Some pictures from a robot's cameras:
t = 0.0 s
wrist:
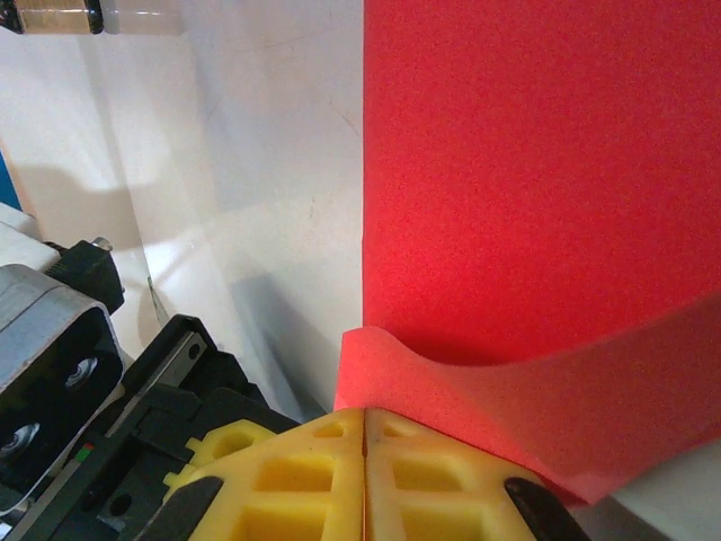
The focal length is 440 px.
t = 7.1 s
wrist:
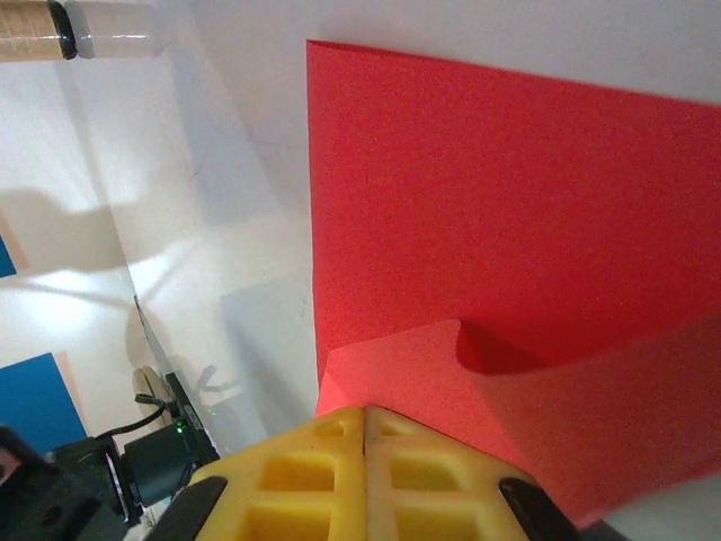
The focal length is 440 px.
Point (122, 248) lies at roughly 635 millimetres from the camera.
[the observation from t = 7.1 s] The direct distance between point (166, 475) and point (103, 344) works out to 346 millimetres.
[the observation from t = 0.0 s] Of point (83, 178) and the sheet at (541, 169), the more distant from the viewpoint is point (83, 178).
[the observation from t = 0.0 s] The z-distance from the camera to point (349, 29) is 90 millimetres.
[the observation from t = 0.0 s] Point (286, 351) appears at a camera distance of 182 millimetres.
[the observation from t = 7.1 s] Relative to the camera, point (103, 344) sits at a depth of 666 millimetres.
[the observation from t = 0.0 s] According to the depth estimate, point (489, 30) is 59 millimetres from the camera.
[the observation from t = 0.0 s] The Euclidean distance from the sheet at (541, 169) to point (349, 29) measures 54 millimetres.
